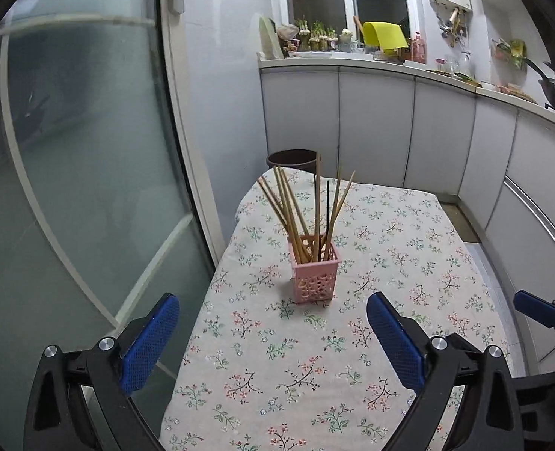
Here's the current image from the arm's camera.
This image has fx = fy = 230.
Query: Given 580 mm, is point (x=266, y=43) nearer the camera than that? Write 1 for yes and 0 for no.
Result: 0
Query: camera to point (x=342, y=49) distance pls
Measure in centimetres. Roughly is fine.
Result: 130 cm.
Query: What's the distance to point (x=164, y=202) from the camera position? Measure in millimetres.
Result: The camera is 357 mm from point (x=164, y=202).
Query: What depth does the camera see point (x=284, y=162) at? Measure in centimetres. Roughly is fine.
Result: Roughly 118 cm.
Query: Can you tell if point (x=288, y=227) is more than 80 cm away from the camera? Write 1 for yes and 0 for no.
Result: 0
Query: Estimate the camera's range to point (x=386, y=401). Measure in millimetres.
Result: 235 mm or so.
